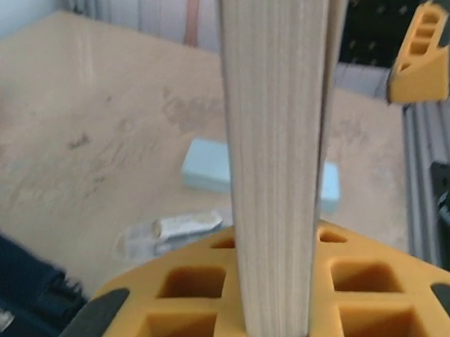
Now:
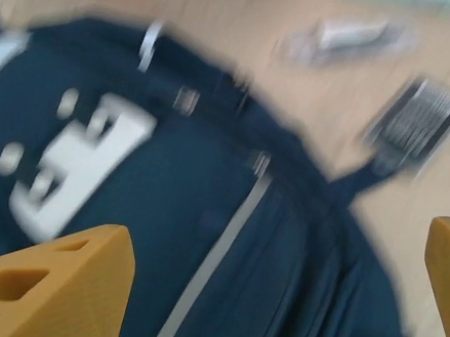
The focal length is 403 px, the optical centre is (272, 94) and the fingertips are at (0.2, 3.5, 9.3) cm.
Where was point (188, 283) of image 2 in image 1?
out of view
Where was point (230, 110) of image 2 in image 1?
[58, 316]
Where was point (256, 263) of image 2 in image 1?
out of view
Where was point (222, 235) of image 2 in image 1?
out of view
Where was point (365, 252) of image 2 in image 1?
out of view
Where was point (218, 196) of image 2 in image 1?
out of view
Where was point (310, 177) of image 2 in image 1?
out of view
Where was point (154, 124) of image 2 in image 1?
out of view
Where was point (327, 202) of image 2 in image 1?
out of view
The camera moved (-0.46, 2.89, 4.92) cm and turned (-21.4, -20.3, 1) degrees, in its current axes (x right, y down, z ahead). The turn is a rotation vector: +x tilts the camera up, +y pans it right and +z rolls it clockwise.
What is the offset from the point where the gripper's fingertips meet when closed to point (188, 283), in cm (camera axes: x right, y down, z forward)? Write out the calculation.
In image 1: out of view, so can't triangulate
Depth by eye ~ 24.3 cm
Right of the camera = (x - centre x) * depth / focal length = (188 - 272) * 24.3 / 403 = -5.1 cm
Down from the camera = (y - centre y) * depth / focal length = (283 - 94) * 24.3 / 403 = 11.4 cm
From the fingertips = (right, down, depth) - fingertips = (-5.1, 11.4, 24.3) - (0.2, 3.5, 9.3) = (-5.3, 7.9, 15.0) cm
Between the fingers? no
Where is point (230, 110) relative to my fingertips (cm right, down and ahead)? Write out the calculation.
In image 1: (58, 316)
Lens distortion: too large to triangulate
Depth by eye ~ 32.3 cm
Right of the camera = (x - centre x) * depth / focal length = (230 - 272) * 32.3 / 403 = -3.4 cm
Down from the camera = (y - centre y) * depth / focal length = (110 - 94) * 32.3 / 403 = 1.3 cm
From the fingertips = (right, down, depth) - fingertips = (-3.4, 1.3, 32.3) - (0.2, 3.5, 9.3) = (-3.6, -2.2, 23.0) cm
Between the fingers? no
